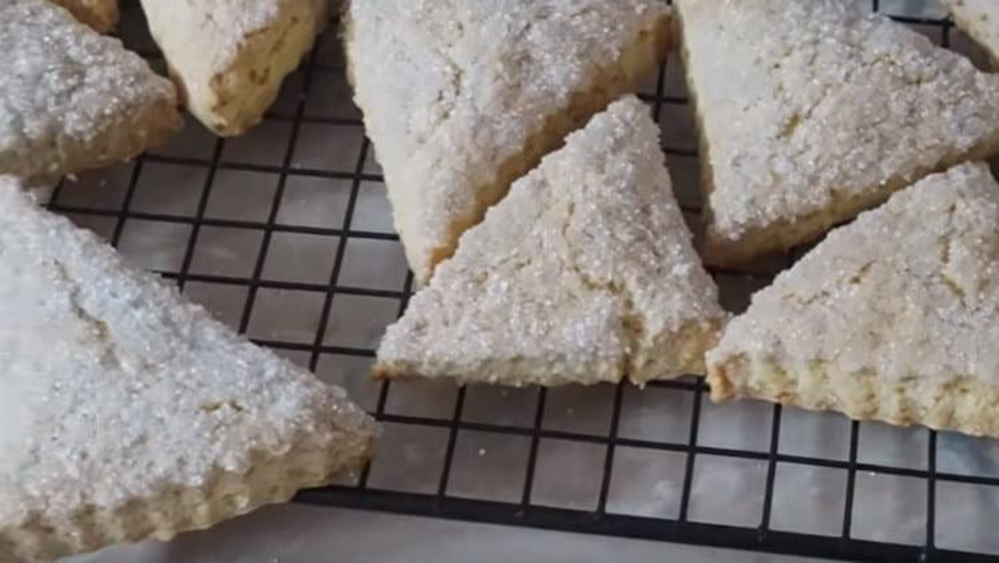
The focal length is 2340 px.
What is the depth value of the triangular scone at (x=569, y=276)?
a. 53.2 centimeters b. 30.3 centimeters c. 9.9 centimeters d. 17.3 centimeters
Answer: a
